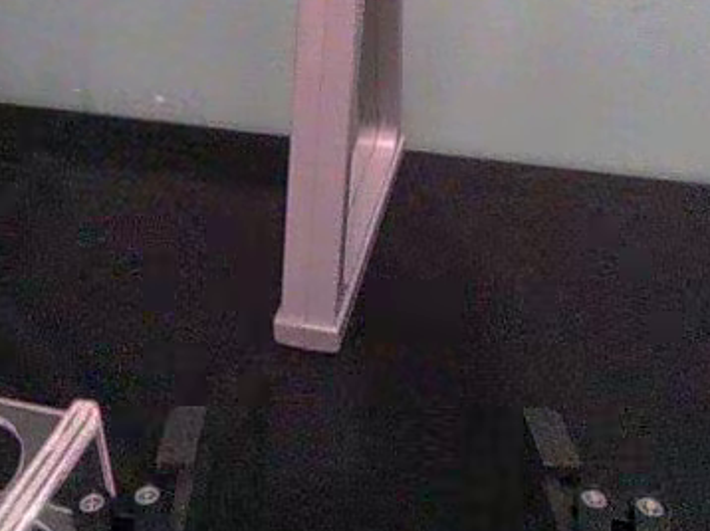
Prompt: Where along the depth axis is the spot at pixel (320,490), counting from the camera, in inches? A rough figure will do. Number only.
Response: 10

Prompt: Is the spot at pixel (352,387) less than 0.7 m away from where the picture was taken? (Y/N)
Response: Y

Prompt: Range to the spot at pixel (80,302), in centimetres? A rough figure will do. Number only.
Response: 32

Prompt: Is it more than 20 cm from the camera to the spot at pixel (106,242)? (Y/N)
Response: Y

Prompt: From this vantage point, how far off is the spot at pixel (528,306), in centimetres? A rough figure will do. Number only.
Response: 33

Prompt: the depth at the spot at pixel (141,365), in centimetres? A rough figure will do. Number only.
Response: 29

